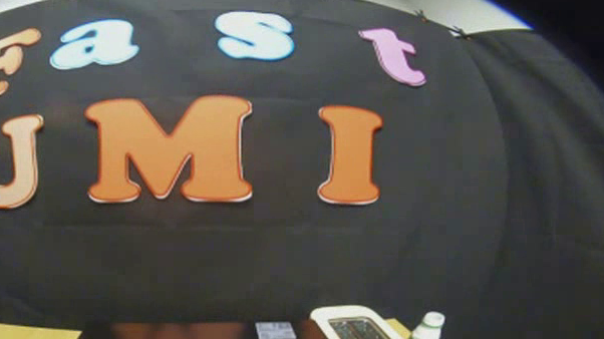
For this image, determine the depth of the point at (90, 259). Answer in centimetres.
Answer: 68.5 cm.
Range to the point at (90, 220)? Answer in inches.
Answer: 27.1 in.
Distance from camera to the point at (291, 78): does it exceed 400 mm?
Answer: Yes.
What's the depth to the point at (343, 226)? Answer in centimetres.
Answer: 84.7 cm.
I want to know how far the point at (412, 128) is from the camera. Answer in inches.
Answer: 35.3 in.
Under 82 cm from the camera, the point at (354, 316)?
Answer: Yes.
